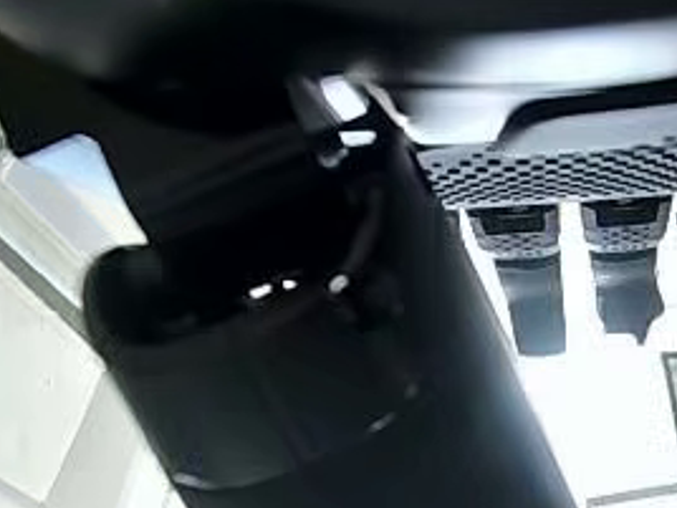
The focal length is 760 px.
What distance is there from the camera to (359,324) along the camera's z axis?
5.5 cm

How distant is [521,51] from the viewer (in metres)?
0.051

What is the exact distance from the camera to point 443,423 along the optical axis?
0.184ft

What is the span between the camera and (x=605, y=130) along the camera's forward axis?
6.0 cm

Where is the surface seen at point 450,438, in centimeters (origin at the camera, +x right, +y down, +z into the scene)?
(0.8, 1.4, 5.6)

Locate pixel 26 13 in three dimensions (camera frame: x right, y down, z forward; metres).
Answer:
(-0.018, -0.014, 0.057)

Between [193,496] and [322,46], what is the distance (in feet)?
0.112

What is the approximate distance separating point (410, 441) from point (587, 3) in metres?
0.032

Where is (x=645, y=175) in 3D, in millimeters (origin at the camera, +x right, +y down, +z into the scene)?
(38, -10, 92)

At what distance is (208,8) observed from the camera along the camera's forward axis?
5.1cm

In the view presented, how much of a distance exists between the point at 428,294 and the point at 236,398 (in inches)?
0.61

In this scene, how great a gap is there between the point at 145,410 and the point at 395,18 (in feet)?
0.107

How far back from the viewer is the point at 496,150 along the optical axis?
6.8 cm

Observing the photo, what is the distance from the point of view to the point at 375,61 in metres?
0.053

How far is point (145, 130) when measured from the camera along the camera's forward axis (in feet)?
0.191

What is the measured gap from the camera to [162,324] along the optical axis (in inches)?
2.34

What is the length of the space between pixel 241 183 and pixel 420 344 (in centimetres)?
1.6
